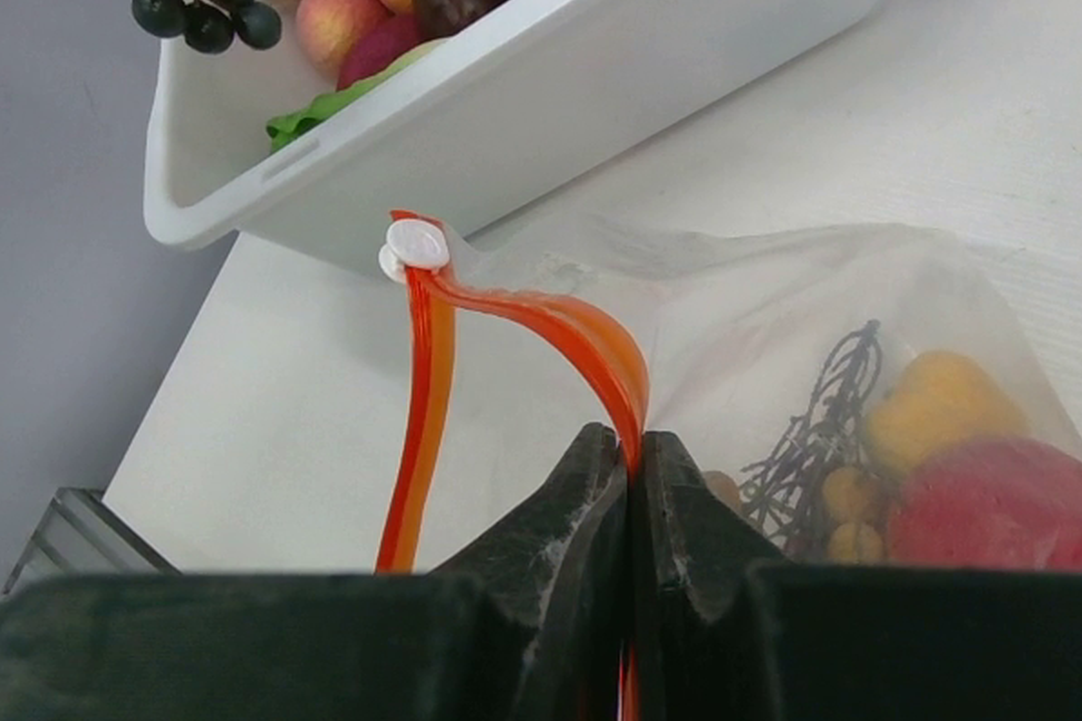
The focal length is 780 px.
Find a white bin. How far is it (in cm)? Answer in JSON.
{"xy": [695, 0], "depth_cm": 36.0}
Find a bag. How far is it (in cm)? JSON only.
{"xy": [838, 374], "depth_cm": 37.2}
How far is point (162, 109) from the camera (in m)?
0.440
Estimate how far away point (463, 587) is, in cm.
4.1
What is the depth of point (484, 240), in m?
0.500
